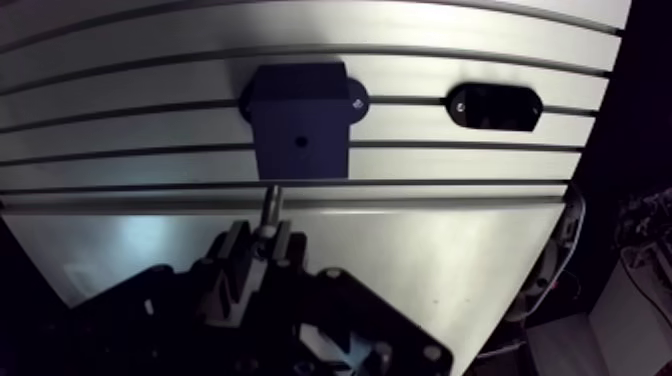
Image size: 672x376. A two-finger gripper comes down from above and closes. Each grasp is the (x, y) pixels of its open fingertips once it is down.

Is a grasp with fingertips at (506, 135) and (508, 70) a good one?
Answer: Yes

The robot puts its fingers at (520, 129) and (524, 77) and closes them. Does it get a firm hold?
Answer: Yes

